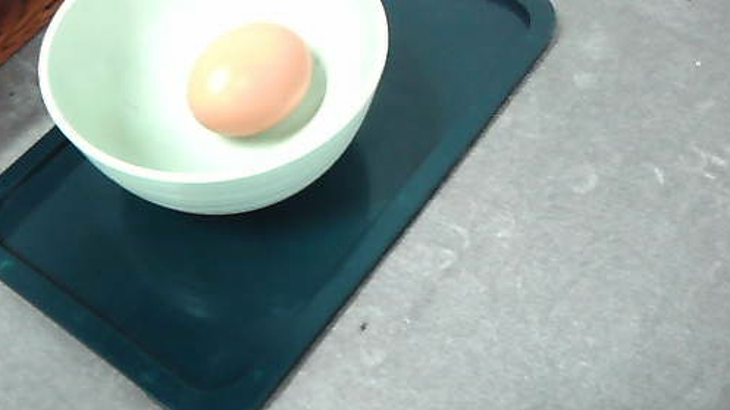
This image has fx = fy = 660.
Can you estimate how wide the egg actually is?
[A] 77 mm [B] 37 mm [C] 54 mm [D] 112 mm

[C]

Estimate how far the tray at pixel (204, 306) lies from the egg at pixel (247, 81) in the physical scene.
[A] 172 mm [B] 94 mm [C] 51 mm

[B]

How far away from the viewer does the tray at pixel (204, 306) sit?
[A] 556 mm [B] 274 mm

[B]

